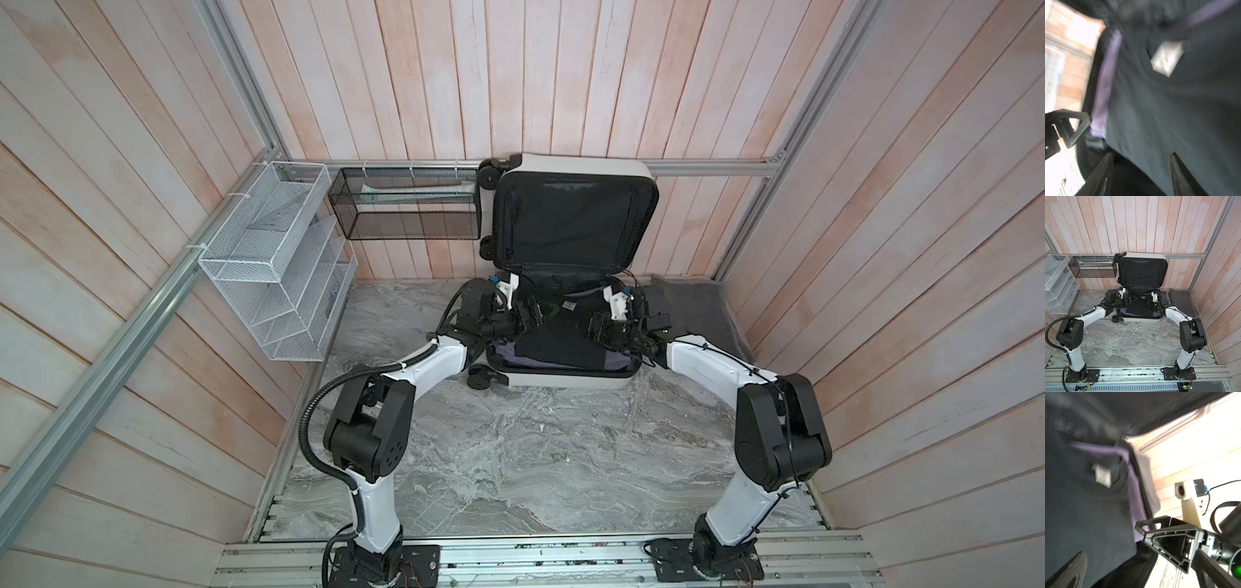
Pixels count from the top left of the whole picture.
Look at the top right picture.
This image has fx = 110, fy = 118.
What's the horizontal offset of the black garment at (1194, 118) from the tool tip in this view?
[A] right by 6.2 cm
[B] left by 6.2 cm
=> [A]
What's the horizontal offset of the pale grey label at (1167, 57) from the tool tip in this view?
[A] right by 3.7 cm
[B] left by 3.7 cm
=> [A]
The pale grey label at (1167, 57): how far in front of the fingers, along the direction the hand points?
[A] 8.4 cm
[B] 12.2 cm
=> [A]
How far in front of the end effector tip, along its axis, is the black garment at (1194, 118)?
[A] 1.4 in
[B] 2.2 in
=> [A]
